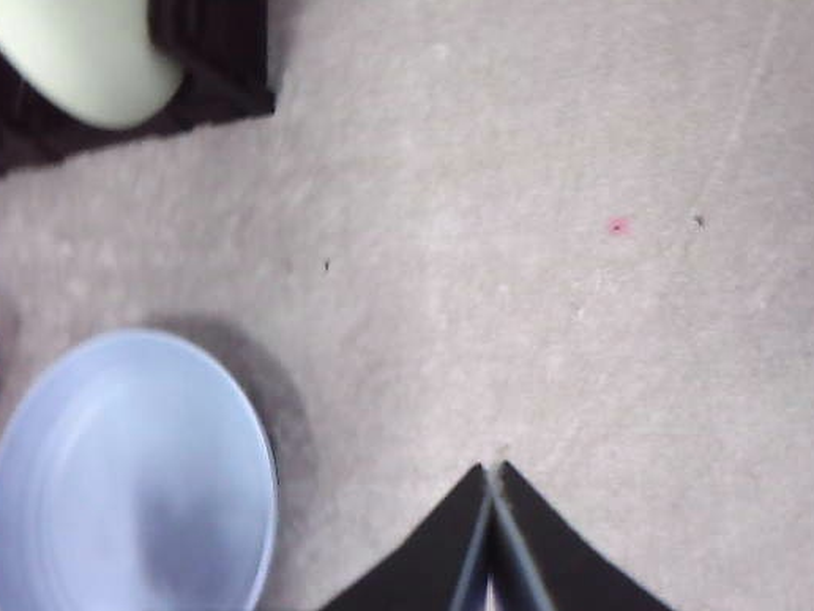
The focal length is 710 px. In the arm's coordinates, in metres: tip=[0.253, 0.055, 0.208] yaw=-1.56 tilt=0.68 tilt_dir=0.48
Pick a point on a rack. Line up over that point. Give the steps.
Rack: pixel (215, 30)
Spot straight below the gripper: (641, 499)
Offset right in the picture ≈ -0.211 m
Offset up in the picture ≈ 0.243 m
Picture right, in the arm's axes = (cos(yaw), sin(yaw)) = (cos(-1.56), sin(-1.56)) = (0.011, -1.000)
Picture up, in the arm's axes = (-sin(yaw), cos(yaw)) = (1.000, 0.011)
Move = offset right * picture right + offset up * picture up = -0.211 * (0.011, -1.000) + 0.243 * (1.000, 0.011) = (0.241, 0.214) m
Target = tip + move = (0.253, 0.055) + (0.241, 0.214) = (0.494, 0.269) m
Length of the move = sqrt(0.241^2 + 0.214^2) = 0.322 m
Already lined up (within 0.02 m)? 0.322 >= 0.02, so no
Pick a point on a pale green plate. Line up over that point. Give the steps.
Pale green plate: pixel (73, 38)
Spot straight below the gripper: (641, 499)
Offset right in the picture ≈ -0.218 m
Offset up in the picture ≈ 0.188 m
Picture right, in the arm's axes = (cos(yaw), sin(yaw)) = (cos(-1.56), sin(-1.56)) = (0.011, -1.000)
Picture up, in the arm's axes = (-sin(yaw), cos(yaw)) = (1.000, 0.011)
Move = offset right * picture right + offset up * picture up = -0.218 * (0.011, -1.000) + 0.188 * (1.000, 0.011) = (0.186, 0.220) m
Target = tip + move = (0.253, 0.055) + (0.186, 0.220) = (0.439, 0.275) m
Length of the move = sqrt(0.186^2 + 0.220^2) = 0.288 m
Already lined up (within 0.02 m)? 0.288 >= 0.02, so no
